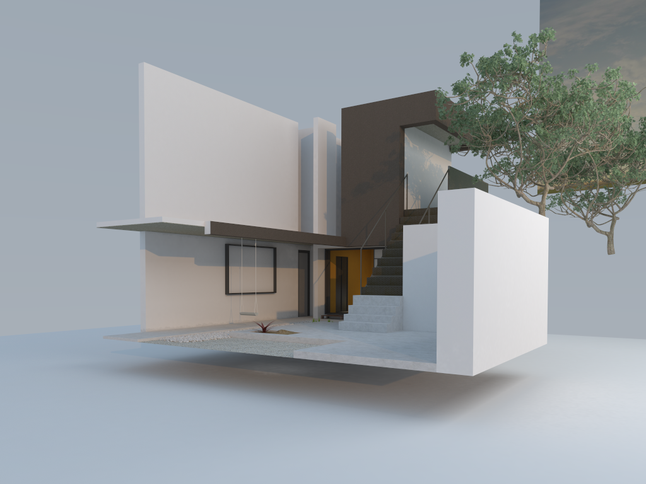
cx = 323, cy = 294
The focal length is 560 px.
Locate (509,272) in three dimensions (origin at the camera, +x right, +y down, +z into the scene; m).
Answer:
(2.77, -0.33, 8.28)

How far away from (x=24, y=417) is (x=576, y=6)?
25.1m

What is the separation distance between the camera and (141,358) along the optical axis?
42.1ft

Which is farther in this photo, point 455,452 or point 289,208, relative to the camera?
point 289,208

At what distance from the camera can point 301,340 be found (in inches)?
413

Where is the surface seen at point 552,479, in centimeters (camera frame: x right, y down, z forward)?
(213, 172, 517)

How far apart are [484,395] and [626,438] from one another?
8.41 feet

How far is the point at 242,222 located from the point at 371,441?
9.37 m

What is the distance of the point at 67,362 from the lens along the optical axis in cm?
1233

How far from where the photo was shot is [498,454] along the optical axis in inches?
233

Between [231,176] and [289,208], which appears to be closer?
[231,176]

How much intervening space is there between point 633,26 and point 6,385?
79.3 ft

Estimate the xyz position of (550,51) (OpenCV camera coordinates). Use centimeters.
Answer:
(967, -1032, 2368)

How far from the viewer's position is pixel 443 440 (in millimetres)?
6402

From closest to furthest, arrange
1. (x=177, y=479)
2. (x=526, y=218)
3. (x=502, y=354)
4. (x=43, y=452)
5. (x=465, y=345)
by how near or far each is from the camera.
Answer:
(x=177, y=479) → (x=43, y=452) → (x=465, y=345) → (x=502, y=354) → (x=526, y=218)

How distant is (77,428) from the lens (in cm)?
688

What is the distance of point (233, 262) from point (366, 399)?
6.89 meters

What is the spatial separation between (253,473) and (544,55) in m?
9.13

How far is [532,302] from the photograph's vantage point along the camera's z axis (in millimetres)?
9511

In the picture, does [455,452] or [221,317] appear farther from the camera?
[221,317]

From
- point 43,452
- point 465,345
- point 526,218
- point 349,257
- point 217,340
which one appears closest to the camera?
point 43,452

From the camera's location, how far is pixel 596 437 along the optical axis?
657 cm

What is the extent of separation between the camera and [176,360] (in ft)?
41.2
